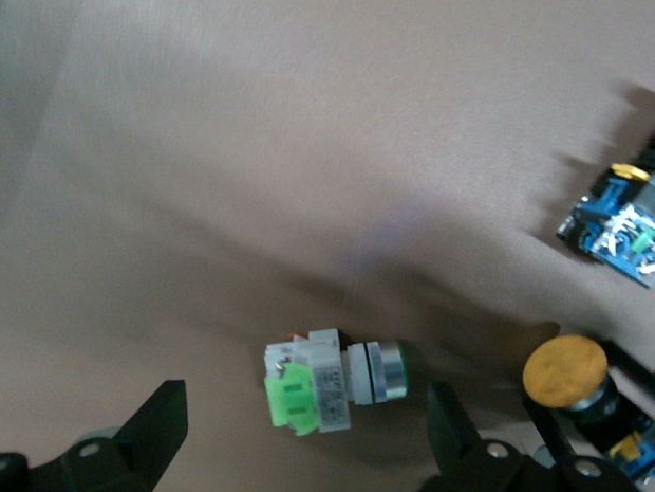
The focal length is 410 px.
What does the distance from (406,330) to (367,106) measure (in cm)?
10.7

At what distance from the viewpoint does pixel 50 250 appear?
0.188 m

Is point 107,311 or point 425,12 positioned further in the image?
point 107,311

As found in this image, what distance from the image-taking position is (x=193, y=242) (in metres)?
0.189

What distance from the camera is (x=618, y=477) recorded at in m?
0.093

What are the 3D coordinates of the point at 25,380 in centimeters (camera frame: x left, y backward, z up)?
(15.0, -20.4, -6.7)

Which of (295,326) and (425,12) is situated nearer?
(425,12)

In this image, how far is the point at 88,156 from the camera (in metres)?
0.178

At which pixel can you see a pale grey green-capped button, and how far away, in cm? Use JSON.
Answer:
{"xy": [332, 383], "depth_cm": 17.6}

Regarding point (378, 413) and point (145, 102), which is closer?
point (145, 102)

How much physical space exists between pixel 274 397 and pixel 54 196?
131mm

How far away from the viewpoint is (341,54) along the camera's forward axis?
0.169m

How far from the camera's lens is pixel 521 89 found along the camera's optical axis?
0.174m

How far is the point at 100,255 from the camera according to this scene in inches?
7.45

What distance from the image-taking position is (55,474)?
10.2 cm

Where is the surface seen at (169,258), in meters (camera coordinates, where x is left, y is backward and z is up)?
(0.073, -0.190, -0.006)

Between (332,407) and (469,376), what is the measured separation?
0.077 m

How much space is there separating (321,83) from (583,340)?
0.165m
